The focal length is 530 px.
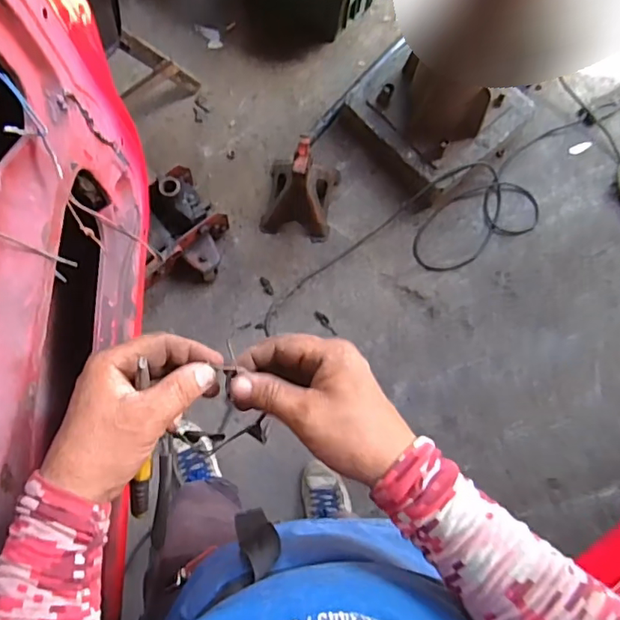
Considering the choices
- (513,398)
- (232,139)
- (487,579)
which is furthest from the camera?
(232,139)

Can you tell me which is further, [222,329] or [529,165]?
[529,165]

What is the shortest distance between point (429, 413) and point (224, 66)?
1.15m

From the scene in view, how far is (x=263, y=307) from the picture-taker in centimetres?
140.2

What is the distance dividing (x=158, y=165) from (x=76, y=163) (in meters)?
1.15

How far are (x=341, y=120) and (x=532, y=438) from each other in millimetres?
966

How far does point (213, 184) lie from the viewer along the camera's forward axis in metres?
1.49

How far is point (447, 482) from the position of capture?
0.32 meters

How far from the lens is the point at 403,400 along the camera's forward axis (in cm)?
137.5

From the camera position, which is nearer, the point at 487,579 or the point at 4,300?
the point at 487,579

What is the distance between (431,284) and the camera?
1441 millimetres

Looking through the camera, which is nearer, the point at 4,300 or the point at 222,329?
the point at 4,300

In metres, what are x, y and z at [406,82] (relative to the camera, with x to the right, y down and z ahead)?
(0.235, -0.582, 1.421)

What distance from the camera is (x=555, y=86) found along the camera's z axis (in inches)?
63.83

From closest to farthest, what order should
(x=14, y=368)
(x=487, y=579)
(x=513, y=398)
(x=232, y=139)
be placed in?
1. (x=487, y=579)
2. (x=14, y=368)
3. (x=513, y=398)
4. (x=232, y=139)

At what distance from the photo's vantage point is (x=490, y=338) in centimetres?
140.5

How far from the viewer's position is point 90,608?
0.988 ft

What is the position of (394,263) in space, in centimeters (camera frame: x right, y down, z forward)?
(21.2, -12.2, 144.2)

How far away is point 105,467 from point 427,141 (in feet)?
4.21

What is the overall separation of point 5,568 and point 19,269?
21.5cm

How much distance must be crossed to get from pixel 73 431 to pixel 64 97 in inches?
11.31

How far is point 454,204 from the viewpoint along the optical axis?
1499mm

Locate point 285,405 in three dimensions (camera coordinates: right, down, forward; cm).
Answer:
(-1.8, 6.2, 34.0)
